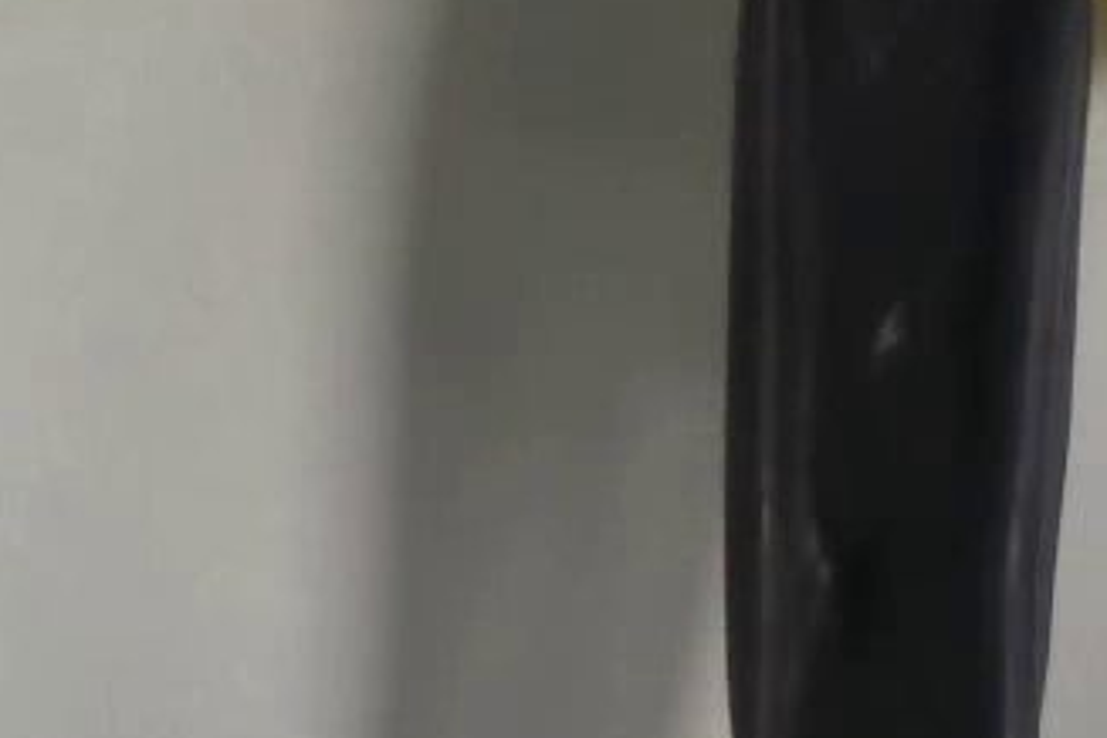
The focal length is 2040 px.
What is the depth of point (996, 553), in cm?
16.6
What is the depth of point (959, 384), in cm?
16.4
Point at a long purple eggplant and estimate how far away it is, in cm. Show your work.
Pixel: (912, 62)
Edge pixels: (730, 490), (1058, 502)
Size in pixels = sqrt((1058 - 730)^2 + (502 - 490)^2) = 328 px
True size ≈ 2.7 cm
Distance from the camera = focal length * true size / size in pixels = 2040 * 2.7 / 328 = 16.8 cm
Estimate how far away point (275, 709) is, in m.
0.24
